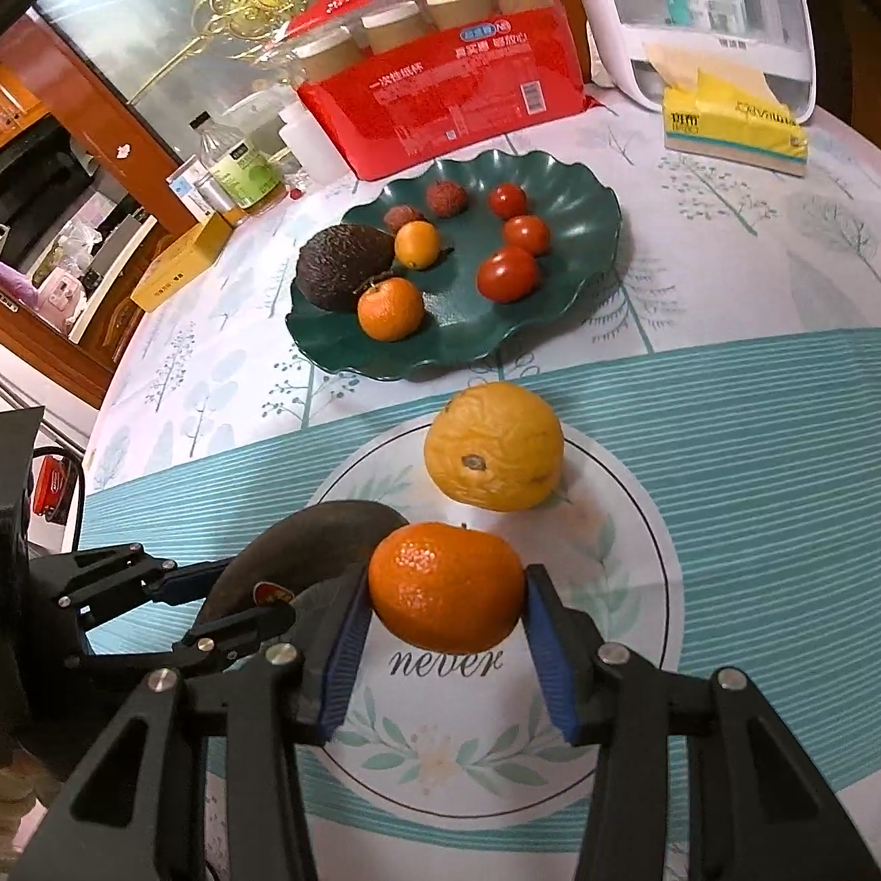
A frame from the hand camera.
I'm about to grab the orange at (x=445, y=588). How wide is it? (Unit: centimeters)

The orange at (x=445, y=588) measures 4.4 cm across.

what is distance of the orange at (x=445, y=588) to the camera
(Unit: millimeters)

In camera coordinates, the orange at (x=445, y=588) has a depth of 104 mm.

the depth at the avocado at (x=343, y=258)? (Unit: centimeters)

The avocado at (x=343, y=258) lies at roughly 23.5 cm from the camera.

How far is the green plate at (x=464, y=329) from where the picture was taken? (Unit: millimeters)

From where the picture was taken, the green plate at (x=464, y=329) is about 228 mm away.

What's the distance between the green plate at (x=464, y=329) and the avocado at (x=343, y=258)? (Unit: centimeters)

The 3D distance between the green plate at (x=464, y=329) and the avocado at (x=343, y=258) comes to 9.3 cm.

